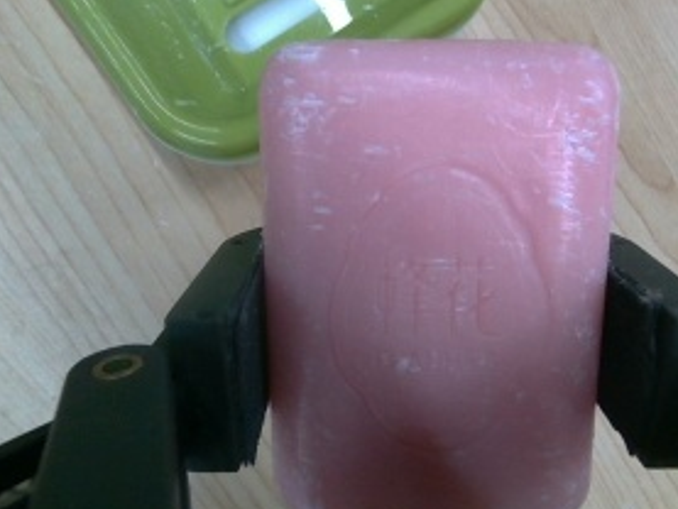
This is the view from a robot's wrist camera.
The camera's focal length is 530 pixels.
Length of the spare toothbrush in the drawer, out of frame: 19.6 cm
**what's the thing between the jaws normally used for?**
It's used for washing hands or the body.

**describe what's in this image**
A gripper's two black jaws hold a pink bar of soap with an oval embossed mark, above a light wood surface with a green dish partly in view.

**What distance is pixel 121,57 from the camera at? Give it in inches. Leave out the unit.**
4.5

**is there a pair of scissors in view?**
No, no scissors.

**i need the depth for pixel 201,236
Give it in inches. Leave out the unit.**
6.0

**Is the pink soap bar @ 439,275 more distant from the camera than 5 inches?**
nope

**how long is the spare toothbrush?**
The spare toothbrush is 19.6 cm long.

